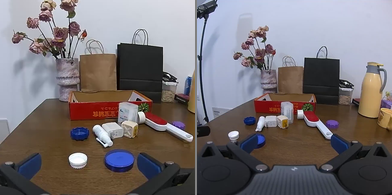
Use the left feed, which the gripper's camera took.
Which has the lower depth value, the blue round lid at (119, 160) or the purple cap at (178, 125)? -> the blue round lid
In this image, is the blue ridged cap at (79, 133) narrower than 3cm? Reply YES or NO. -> NO
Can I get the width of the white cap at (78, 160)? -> 4.1cm
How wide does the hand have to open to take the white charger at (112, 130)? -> 5.9cm
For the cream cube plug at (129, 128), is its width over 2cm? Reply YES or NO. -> YES
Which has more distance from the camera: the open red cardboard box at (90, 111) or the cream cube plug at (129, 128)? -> the open red cardboard box
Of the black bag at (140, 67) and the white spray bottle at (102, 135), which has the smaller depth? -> the white spray bottle
